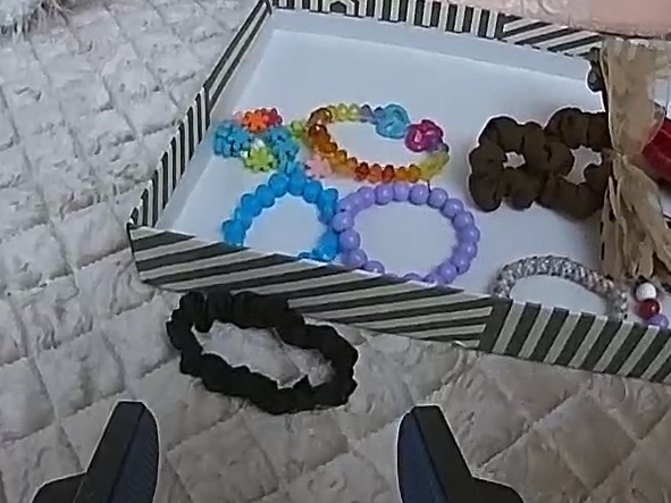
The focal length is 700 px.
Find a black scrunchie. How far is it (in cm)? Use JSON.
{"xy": [260, 312], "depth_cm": 28.0}
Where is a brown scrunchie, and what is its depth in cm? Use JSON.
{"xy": [576, 128], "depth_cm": 31.3}
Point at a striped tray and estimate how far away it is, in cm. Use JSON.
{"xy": [519, 328], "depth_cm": 25.7}
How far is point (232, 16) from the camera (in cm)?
48.0
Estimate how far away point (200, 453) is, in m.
0.25
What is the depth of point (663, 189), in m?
0.34
